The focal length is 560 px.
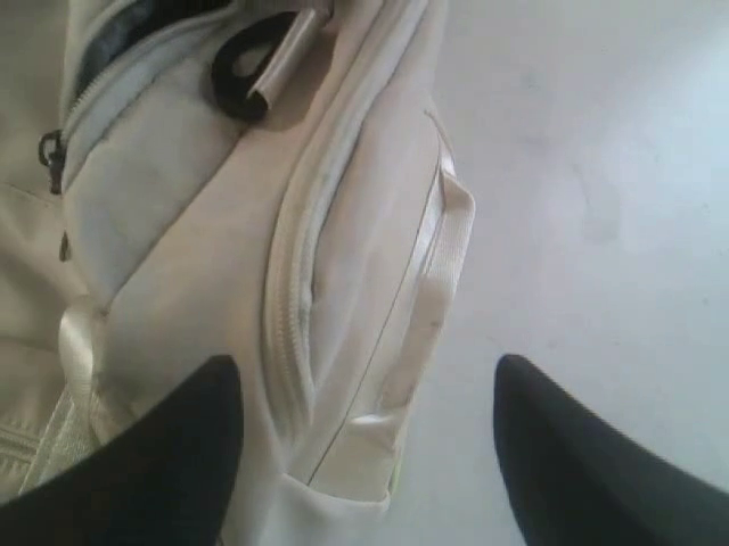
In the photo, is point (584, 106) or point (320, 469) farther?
point (584, 106)

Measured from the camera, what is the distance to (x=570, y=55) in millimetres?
420

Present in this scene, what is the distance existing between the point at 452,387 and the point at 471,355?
0.072ft

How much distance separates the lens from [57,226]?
24.9cm

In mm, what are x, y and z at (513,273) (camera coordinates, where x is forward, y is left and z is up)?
(350, -93, -15)

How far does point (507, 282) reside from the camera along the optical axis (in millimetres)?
347

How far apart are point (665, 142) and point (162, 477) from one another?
0.43 m

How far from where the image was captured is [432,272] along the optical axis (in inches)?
12.13

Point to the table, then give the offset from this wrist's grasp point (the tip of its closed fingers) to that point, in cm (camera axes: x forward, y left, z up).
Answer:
[592, 171], offset (26.8, -15.6, 8.8)

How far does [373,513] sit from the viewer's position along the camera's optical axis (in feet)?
0.92

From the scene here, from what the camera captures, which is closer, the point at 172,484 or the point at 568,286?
the point at 172,484

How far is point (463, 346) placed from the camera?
0.33 m

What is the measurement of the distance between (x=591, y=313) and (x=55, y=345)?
11.56 inches

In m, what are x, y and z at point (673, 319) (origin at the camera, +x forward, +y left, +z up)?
(0.360, -0.197, -0.044)

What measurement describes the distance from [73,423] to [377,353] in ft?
0.45

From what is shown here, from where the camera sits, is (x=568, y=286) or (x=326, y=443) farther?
(x=568, y=286)

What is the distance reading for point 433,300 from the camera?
30.6cm

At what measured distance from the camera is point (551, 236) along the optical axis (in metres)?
0.36
